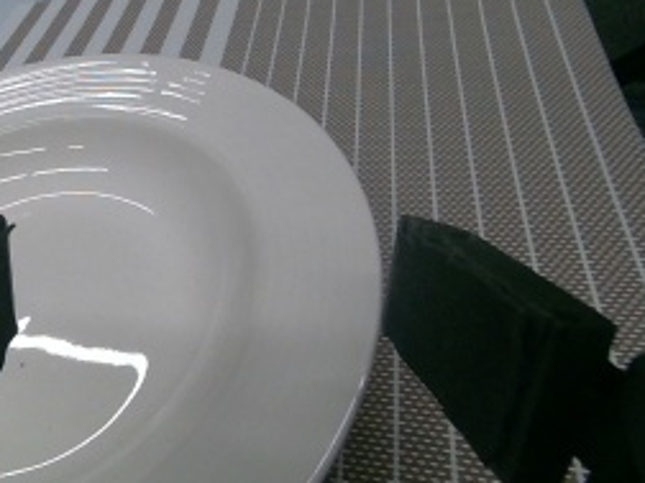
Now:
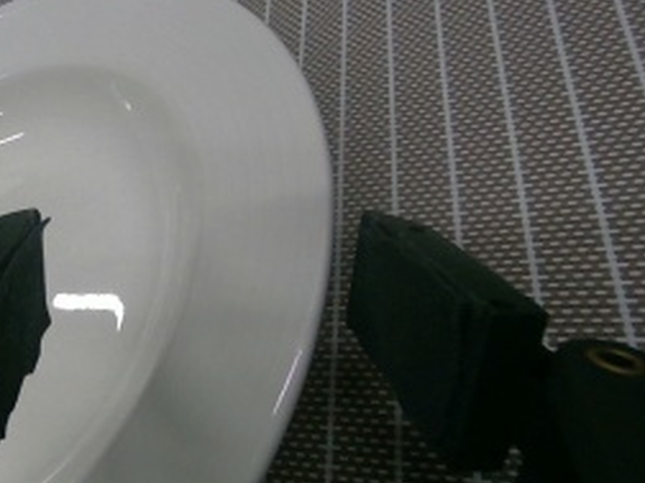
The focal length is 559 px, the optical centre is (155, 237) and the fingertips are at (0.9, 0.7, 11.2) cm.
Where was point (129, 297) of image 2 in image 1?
[157, 356]
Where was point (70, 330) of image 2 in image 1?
[77, 382]
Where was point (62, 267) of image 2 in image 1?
[84, 313]
